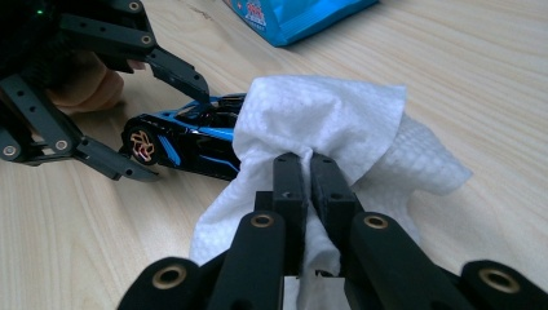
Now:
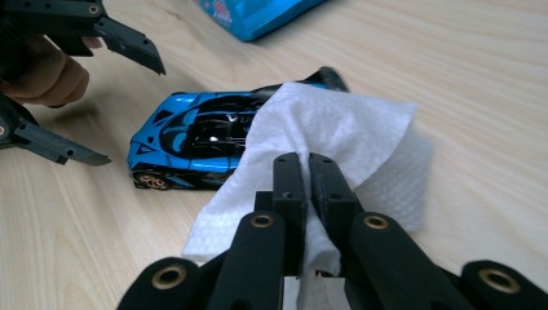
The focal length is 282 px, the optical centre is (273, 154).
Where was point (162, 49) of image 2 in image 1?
[188, 49]
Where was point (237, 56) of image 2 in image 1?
[269, 61]
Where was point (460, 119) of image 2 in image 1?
[522, 149]
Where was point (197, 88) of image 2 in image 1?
[225, 92]
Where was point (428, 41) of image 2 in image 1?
[481, 60]
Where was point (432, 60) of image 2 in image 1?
[486, 80]
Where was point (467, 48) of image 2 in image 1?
[526, 70]
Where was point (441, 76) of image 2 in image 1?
[497, 99]
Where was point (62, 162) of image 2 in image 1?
moved
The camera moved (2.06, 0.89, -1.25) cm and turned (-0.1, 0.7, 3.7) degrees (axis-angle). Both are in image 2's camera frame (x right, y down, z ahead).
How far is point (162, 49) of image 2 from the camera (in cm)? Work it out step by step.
In image 1: (188, 49)
Lens distortion: small
With the camera's turn undone = (188, 49) rotated by (0.1, -0.7, -3.7) degrees = (178, 54)
Parallax in x = 178 - 162 = 16 px
Pixels from centre = 178 - 273 = -95 px
Depth = (focal length * move right - pixels from centre * move ahead) / parallax = (282 * 2.06 - (-95) * (-1.25)) / 16 = (580.92 - 118.75) / 16 = 462.17 / 16 = 28.9 cm
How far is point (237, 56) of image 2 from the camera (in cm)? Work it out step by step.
In image 1: (269, 61)
Lens distortion: small
With the camera's turn undone = (269, 61) rotated by (0.1, -0.7, -3.7) degrees = (260, 61)
Parallax in x = 260 - 237 = 23 px
Pixels from centre = 260 - 273 = -13 px
Depth = (focal length * move right - pixels from centre * move ahead) / parallax = (282 * 2.06 - (-13) * (-1.25)) / 23 = (580.92 - 16.25) / 23 = 564.67 / 23 = 24.6 cm
